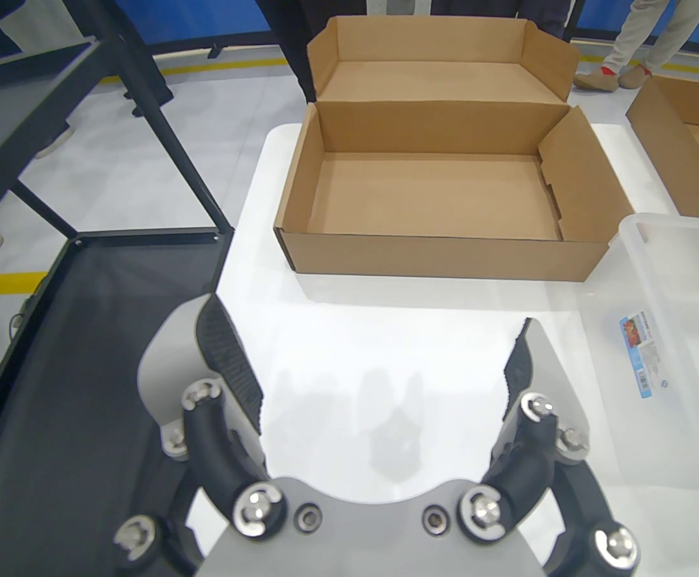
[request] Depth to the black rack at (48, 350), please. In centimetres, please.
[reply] 53.3 cm
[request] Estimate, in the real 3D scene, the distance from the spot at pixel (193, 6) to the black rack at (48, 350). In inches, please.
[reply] 84.2 in
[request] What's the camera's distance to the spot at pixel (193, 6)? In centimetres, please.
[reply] 174.6 cm
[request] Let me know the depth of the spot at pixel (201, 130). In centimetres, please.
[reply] 154.0 cm
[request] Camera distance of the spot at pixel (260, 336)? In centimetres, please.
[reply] 29.2 cm
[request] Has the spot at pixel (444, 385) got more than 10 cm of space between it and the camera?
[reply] Yes
